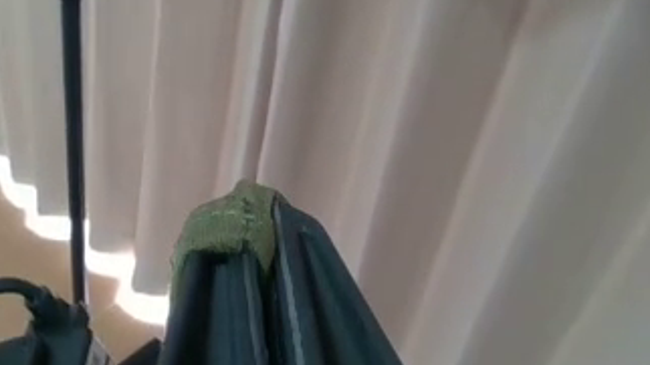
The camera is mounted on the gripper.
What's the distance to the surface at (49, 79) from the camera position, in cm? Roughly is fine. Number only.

113

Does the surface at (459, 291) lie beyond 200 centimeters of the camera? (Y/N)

N

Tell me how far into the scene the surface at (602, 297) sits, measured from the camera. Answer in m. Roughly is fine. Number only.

0.81

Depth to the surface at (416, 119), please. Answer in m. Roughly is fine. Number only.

0.79

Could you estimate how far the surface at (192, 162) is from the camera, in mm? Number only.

1017

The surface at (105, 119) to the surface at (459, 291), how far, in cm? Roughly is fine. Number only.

64

